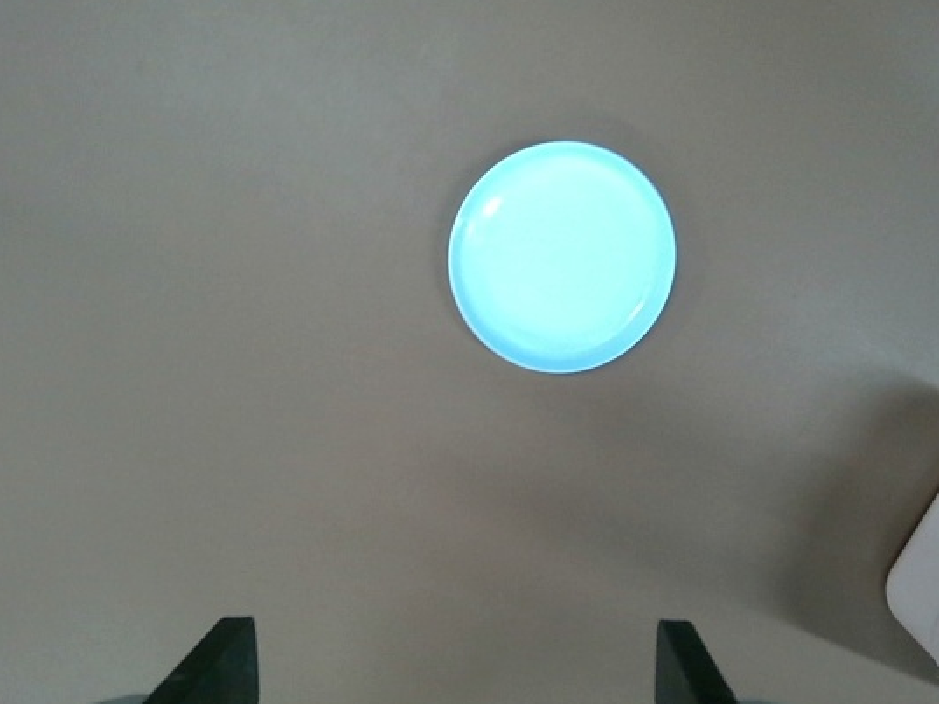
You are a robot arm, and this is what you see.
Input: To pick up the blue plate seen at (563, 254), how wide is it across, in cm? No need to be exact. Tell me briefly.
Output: The blue plate seen at (563, 254) measures 19 centimetres across.
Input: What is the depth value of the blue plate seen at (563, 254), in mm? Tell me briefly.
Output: From the viewpoint of this photo, the blue plate seen at (563, 254) is 564 millimetres away.
